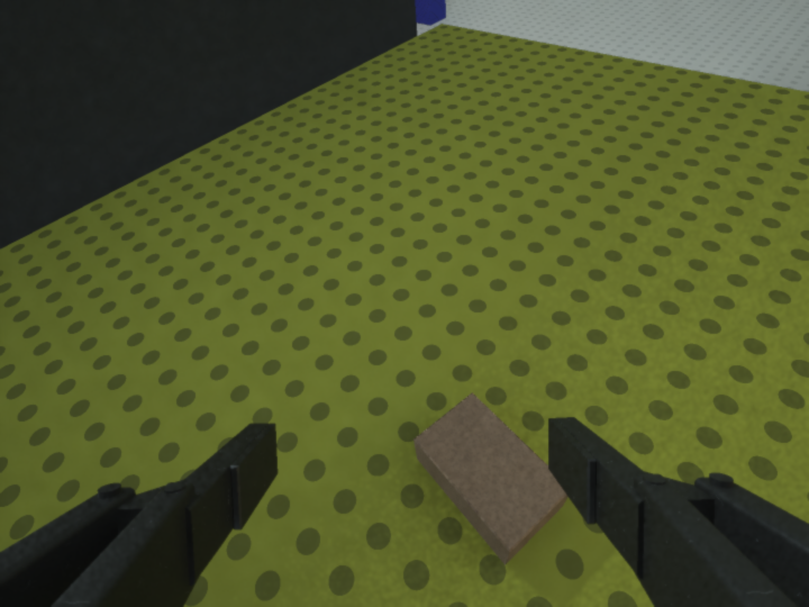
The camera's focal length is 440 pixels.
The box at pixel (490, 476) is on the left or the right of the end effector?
To line up with the box at pixel (490, 476), the gripper must shift right.
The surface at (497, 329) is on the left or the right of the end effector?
To line up with the surface at (497, 329), the gripper must shift right.
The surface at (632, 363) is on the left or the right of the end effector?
To line up with the surface at (632, 363), the gripper must shift right.
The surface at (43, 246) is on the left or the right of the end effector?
To line up with the surface at (43, 246), the gripper must shift left.
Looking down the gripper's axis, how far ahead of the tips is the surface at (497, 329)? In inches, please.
The along-axis distance from the fingertips to the surface at (497, 329) works out to 5 inches.
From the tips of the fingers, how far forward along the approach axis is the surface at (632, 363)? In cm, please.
Looking down the gripper's axis, the fingertips are behind the surface at (632, 363) by 11 centimeters.
